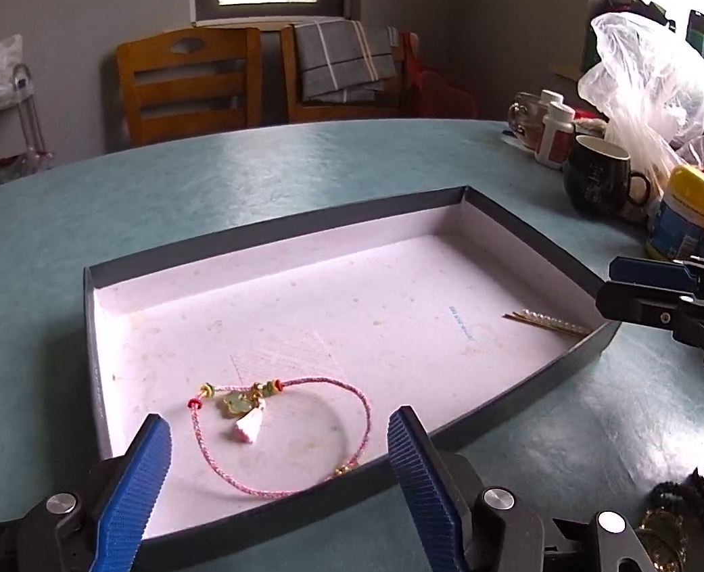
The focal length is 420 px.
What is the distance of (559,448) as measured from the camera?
18.7 cm

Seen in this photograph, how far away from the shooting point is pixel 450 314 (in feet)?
0.855

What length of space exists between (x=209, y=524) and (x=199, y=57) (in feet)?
4.015

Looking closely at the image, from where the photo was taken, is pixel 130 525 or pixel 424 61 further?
pixel 424 61

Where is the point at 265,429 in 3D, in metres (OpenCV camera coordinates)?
(-0.039, 0.066, 0.181)

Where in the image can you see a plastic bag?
[640, 78]

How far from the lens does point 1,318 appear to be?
0.217m

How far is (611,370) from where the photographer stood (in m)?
0.236

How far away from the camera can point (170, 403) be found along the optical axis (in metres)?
0.185

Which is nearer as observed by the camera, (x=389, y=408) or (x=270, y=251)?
(x=389, y=408)

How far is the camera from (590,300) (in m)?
0.252

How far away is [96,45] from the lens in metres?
0.889

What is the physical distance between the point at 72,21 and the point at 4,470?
1.246 m

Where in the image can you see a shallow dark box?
(512, 225)

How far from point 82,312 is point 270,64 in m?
1.082

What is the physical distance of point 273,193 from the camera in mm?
386

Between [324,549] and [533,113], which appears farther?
[533,113]

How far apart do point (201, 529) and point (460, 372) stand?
0.523 feet

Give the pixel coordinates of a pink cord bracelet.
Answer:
(281,436)

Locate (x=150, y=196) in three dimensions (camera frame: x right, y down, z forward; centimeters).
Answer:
(-19.7, -9.3, 37.3)
